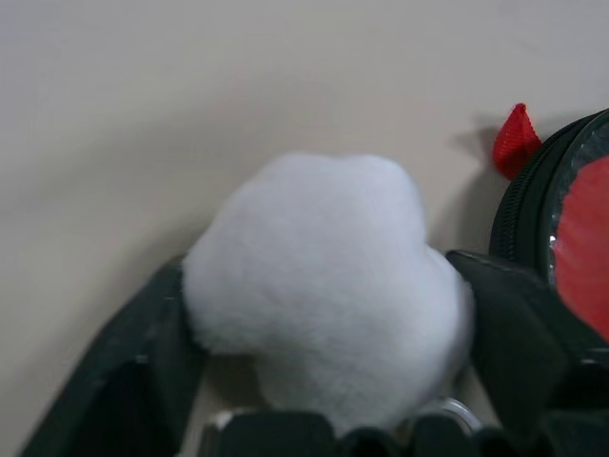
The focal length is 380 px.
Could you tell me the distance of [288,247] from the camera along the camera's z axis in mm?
68

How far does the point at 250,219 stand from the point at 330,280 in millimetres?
19

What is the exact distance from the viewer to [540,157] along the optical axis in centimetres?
12.3

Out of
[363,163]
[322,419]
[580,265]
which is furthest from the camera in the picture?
[580,265]

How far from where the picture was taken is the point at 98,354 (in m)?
0.061

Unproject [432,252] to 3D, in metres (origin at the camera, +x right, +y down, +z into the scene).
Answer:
(0.027, 0.005, 0.081)

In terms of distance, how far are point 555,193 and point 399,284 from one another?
0.072 meters

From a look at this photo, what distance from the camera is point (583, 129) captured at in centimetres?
12.3

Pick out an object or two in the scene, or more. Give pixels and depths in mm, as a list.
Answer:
- white pull charm (323, 286): 67 mm

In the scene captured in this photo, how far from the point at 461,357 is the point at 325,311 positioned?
0.106ft

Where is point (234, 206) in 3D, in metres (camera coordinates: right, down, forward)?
(-0.015, -0.005, 0.074)

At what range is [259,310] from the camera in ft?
0.225

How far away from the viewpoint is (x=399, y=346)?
2.73 inches

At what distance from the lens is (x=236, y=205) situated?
7.4 cm

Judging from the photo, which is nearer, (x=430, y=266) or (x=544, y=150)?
(x=430, y=266)

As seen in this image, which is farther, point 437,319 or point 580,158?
point 580,158

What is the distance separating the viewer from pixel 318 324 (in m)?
0.068
